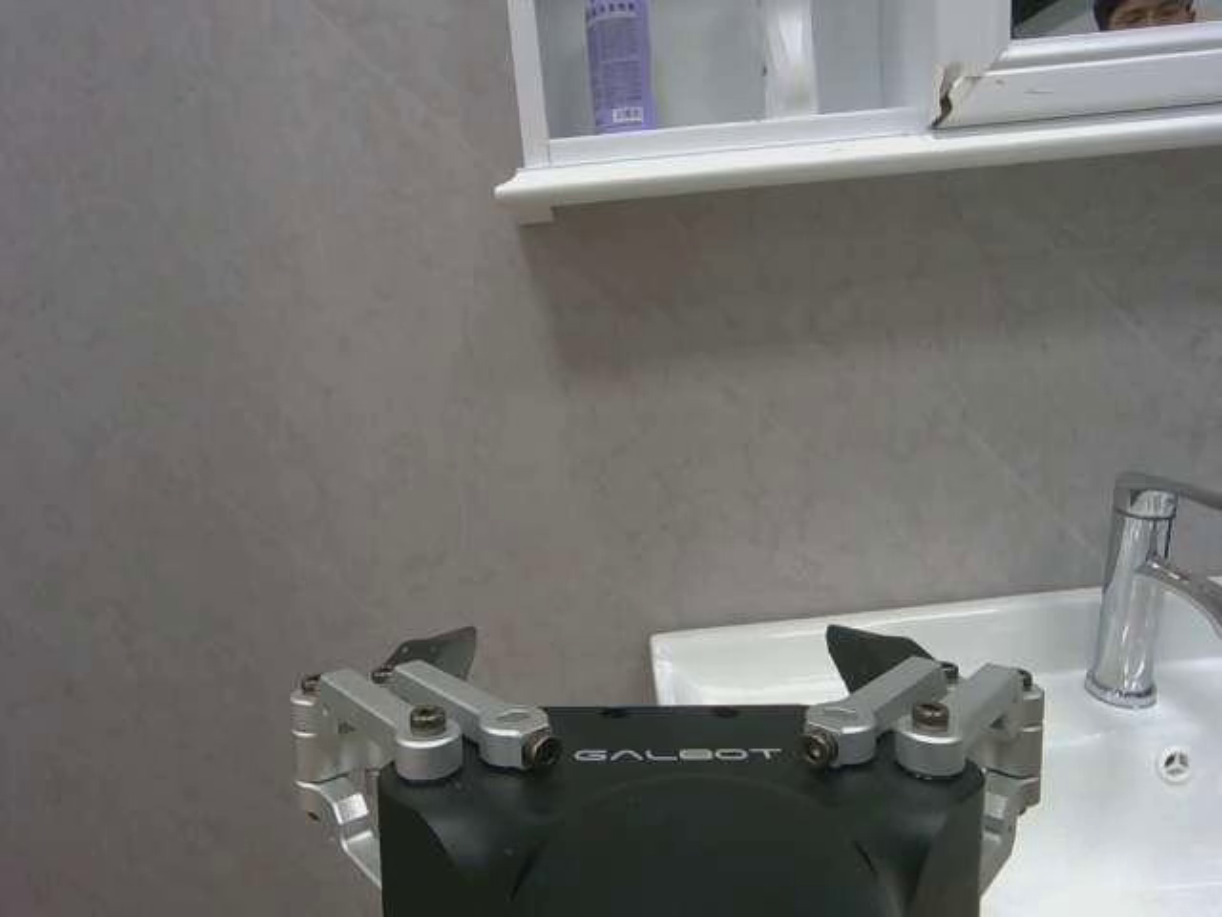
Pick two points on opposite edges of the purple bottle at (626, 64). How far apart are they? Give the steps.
Real span ~ 4.1 cm
Opposite edges: (591, 67), (650, 63)
Span in pixels = sqrt((650 - 591)**2 + (67 - 63)**2) = 59 px
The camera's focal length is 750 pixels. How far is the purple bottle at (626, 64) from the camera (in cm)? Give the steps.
Distance = focal length * real span / span in pixels = 750 * 4.1 / 59 = 52.1 cm
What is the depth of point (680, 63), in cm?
58.6
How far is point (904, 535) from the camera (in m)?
0.676
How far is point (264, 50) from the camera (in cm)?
58.2
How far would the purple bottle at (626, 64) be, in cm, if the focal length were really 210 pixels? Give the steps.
Distance = focal length * real span / span in pixels = 210 * 4.1 / 59 = 14.6 cm
